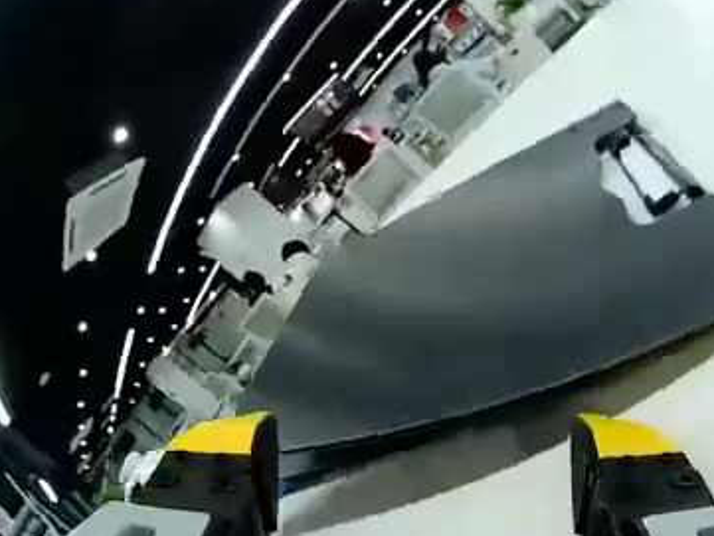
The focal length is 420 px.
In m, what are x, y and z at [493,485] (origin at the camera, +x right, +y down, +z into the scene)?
(0.053, 0.092, 0.151)

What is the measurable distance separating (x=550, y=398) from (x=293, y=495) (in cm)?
25.7

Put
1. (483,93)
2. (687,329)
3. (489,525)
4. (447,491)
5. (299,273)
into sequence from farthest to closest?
1. (299,273)
2. (483,93)
3. (447,491)
4. (489,525)
5. (687,329)

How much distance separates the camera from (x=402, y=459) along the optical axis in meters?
0.227

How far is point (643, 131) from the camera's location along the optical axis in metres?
0.215

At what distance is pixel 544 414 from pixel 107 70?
10.719ft

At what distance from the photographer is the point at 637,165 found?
195mm

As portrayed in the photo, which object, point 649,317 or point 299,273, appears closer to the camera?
point 649,317

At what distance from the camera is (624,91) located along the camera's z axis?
0.293m

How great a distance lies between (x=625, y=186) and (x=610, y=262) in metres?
0.059

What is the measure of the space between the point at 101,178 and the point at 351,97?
2.199 m

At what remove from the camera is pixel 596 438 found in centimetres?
8.5

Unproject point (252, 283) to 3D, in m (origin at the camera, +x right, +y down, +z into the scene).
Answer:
(-1.011, 0.161, 3.951)

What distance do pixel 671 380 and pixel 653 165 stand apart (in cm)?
13.4

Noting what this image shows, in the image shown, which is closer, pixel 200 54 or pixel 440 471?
pixel 440 471

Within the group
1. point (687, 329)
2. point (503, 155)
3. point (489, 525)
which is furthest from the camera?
point (503, 155)

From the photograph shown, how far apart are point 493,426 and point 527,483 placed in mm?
44

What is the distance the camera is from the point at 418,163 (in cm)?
266.6

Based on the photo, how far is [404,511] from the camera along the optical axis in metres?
0.188

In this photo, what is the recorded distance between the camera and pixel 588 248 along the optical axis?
0.187 meters

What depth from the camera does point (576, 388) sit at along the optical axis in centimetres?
14.9

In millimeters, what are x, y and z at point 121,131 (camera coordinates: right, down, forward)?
(-2063, -1094, 3044)

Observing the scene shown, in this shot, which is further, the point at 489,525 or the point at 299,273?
the point at 299,273
